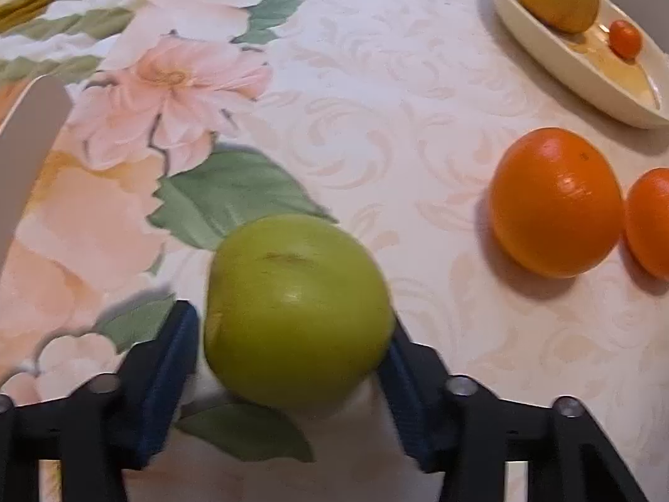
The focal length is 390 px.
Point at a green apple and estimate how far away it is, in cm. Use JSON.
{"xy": [299, 321], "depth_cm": 8.4}
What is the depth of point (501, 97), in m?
0.19
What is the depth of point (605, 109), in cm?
17.5
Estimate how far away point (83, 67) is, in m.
0.47
